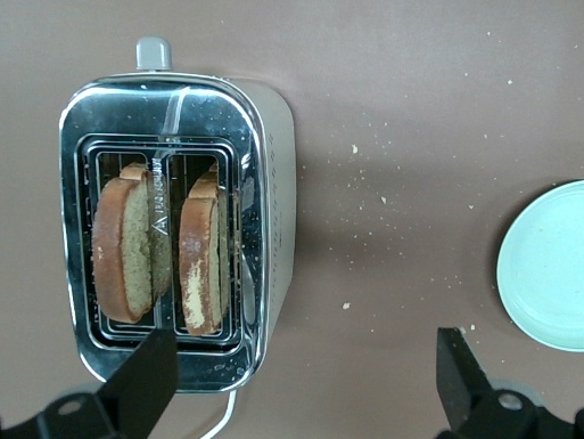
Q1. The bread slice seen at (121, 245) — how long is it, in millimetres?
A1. 97 mm.

